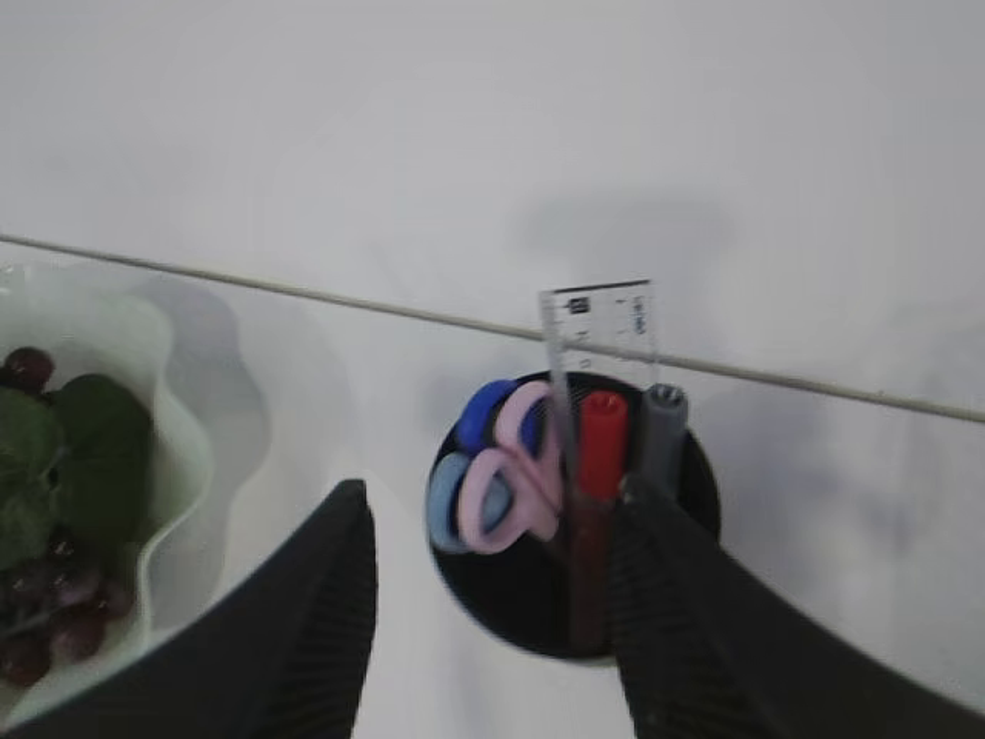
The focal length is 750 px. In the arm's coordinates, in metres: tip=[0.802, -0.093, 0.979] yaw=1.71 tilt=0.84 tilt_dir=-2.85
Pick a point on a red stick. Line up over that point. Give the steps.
Red stick: at (601, 433)
Where the gripper would land: (548, 579)
Gap right in the image: about 0.020 m
Gap up in the image: about 0.033 m
Image right, in the arm's axes = (cos(yaw), sin(yaw)) = (cos(1.71), sin(1.71)) = (-0.139, 0.990)
Image up, in the arm's axes = (-sin(yaw), cos(yaw)) = (-0.990, -0.139)
Move = gap right * image right + gap up * image up = 0.020 * (-0.139, 0.990) + 0.033 * (-0.990, -0.139) = (-0.035, 0.015) m
Goal = tip + move = (0.802, -0.093) + (-0.035, 0.015) = (0.767, -0.078) m
Distance to move = sqrt((-0.035)^2 + 0.015^2) = 0.038 m
Lined up to begin with (within 0.02 m)? 0.038 >= 0.02, so no
